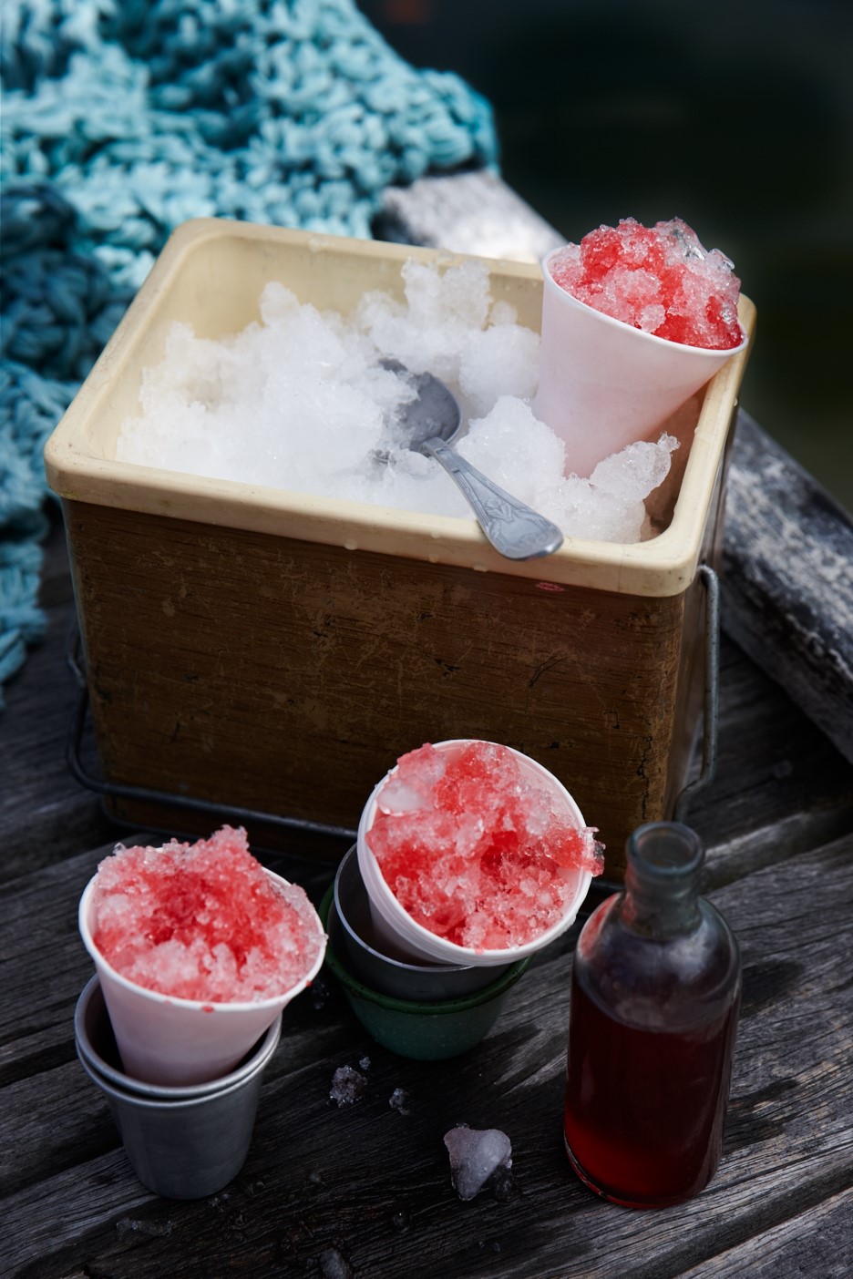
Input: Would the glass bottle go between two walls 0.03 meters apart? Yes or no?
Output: No
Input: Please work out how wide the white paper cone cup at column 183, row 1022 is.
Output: 0.09 meters
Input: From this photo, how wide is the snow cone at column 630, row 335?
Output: 0.09 meters
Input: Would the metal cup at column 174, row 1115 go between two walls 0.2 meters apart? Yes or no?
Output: Yes
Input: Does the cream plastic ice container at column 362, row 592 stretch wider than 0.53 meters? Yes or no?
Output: No
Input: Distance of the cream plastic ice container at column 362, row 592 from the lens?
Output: 0.92 meters
